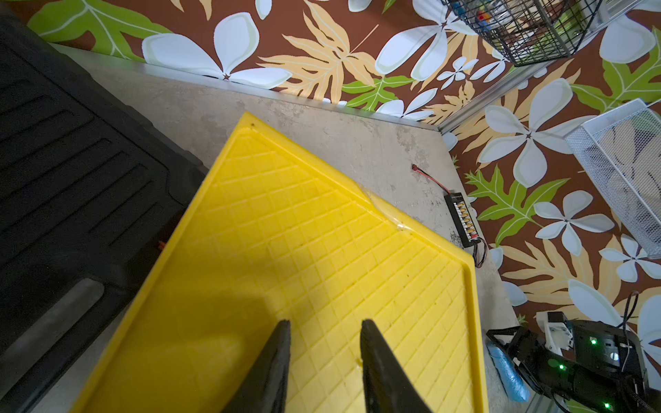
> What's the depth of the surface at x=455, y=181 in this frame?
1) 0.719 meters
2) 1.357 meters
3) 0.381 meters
1) 0.719 meters
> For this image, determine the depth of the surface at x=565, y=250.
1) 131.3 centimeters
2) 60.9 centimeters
2) 60.9 centimeters
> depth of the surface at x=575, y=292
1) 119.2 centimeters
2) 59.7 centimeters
2) 59.7 centimeters
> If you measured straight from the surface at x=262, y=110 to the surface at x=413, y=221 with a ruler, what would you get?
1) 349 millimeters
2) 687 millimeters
1) 349 millimeters
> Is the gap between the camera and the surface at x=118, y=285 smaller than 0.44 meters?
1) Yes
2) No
1) Yes
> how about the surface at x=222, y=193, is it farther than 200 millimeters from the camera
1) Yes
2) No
2) No
